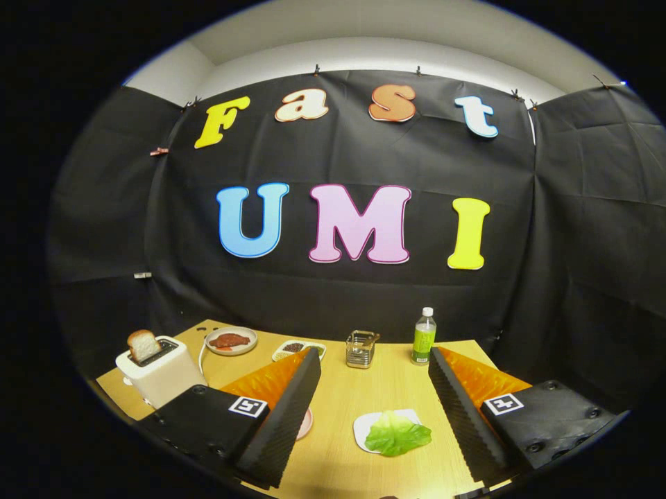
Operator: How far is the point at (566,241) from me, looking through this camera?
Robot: ~50.7 centimetres.
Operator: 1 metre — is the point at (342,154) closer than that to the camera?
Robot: Yes.
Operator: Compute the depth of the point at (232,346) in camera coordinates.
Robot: ~68.9 centimetres.
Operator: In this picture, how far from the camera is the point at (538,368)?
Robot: ~50.0 centimetres.
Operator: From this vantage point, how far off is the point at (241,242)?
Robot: ~88.2 centimetres.
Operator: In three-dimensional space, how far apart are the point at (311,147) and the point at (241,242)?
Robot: ~50.3 centimetres.
